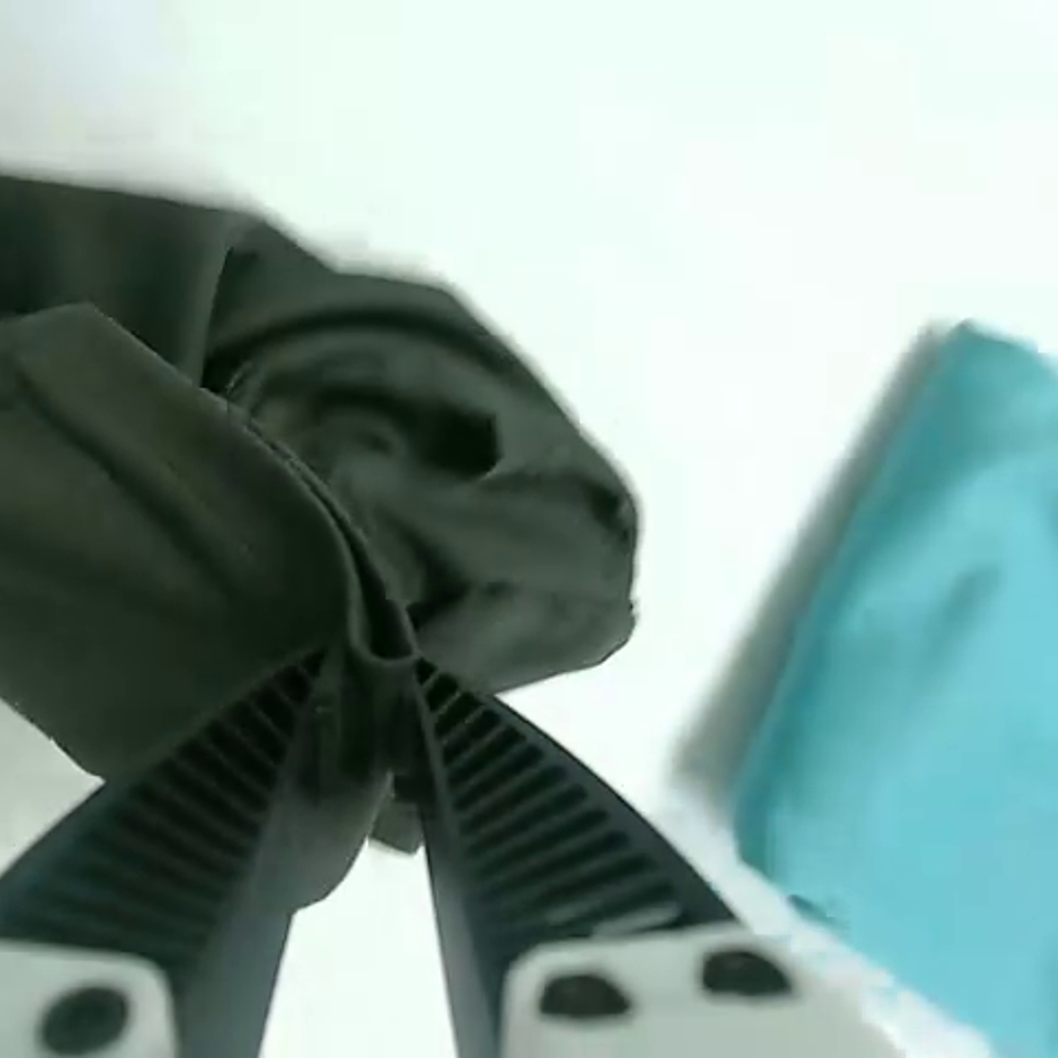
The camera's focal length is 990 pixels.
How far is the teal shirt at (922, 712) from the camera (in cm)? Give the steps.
Physical size ≈ 14.0 cm
Opposite edges: (922, 382), (922, 990)
Size in the image = 990 - 382 = 608 px
Depth = focal length × physical size / size in the image = 990 × 14.0 / 608 = 22.8 cm
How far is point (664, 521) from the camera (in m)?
0.240
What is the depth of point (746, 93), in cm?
23.8
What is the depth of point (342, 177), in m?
0.231
